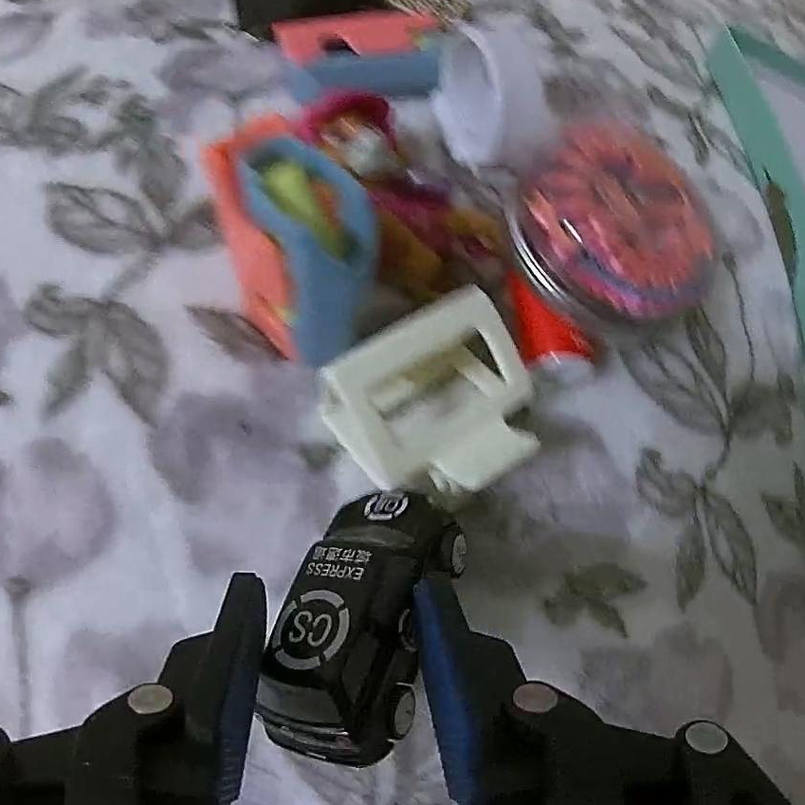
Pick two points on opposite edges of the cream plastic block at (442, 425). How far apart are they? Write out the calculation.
Actual size ≈ 4.8 cm
Edge pixels: (388, 326), (478, 489)
Apparent size = √((478 - 388)² + (489 - 326)²) = 186 px
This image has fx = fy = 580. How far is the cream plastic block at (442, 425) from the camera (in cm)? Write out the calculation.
Distance = focal length · actual size / apparent size = 580 · 4.8 / 186 = 15.0 cm
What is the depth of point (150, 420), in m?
0.170
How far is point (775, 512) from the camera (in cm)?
17.0
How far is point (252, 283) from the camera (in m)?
0.158
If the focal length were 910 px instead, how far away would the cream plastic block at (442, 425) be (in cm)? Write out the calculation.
Distance = focal length · actual size / apparent size = 910 · 4.8 / 186 = 23.5 cm
